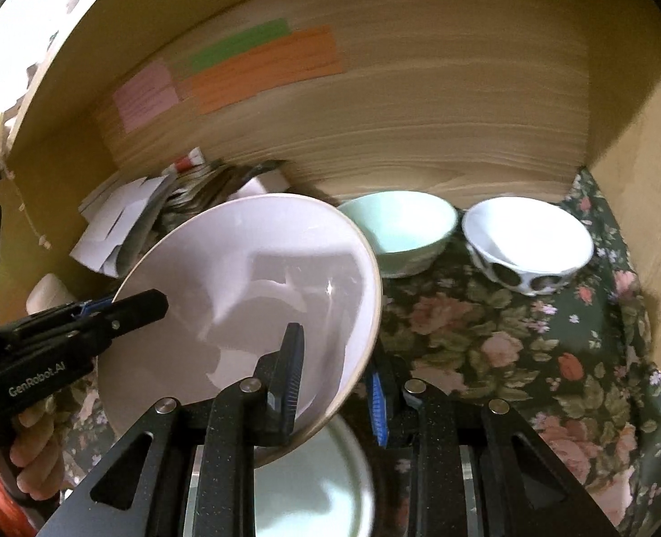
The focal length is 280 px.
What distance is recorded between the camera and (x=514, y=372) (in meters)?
0.178

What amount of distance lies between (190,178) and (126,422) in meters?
0.331

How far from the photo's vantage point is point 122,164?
0.406 metres

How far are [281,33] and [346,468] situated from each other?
411 mm

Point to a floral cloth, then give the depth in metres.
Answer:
(517, 350), 0.190 metres

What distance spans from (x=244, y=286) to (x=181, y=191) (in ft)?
0.725

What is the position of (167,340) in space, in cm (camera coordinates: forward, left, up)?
(15.0, 10.3, -4.5)

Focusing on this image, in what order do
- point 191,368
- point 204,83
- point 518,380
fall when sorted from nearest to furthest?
point 191,368 → point 518,380 → point 204,83

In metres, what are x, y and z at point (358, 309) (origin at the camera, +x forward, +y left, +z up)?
(0.120, -0.012, -0.018)

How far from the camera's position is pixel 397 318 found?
0.253 m

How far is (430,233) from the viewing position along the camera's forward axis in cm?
30.9

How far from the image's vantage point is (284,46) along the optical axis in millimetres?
245

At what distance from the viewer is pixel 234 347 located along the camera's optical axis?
15.9cm

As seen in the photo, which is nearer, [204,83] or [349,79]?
[349,79]

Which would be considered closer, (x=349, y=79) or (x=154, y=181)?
(x=349, y=79)

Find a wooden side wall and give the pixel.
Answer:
(652, 192)

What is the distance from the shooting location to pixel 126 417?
0.308 feet

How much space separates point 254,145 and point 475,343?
1.177 ft

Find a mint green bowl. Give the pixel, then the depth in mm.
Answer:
(400, 233), 341 mm

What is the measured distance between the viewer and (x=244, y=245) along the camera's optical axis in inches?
6.76
